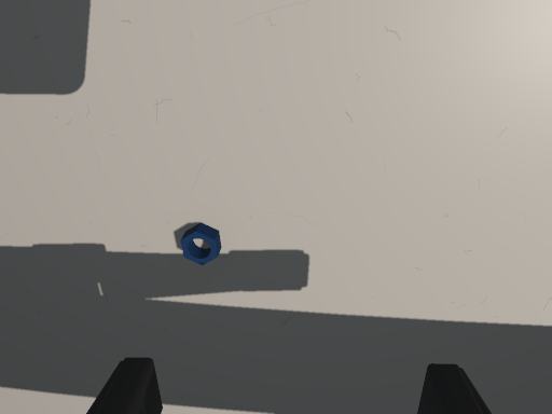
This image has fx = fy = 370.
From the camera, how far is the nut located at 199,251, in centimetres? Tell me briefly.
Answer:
Maybe 14.0 centimetres.
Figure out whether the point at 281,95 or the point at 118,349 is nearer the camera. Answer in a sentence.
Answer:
It looks like the point at 281,95 is nearer.
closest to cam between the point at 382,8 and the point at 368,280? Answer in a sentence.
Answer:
That would be the point at 382,8.
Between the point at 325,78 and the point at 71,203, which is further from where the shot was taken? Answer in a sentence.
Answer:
The point at 71,203 is the more distant one.
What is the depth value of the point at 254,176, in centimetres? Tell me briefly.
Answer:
Around 12.7 centimetres.
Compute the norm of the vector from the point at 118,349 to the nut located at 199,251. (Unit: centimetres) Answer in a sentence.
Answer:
That's roughly 7.5 centimetres.
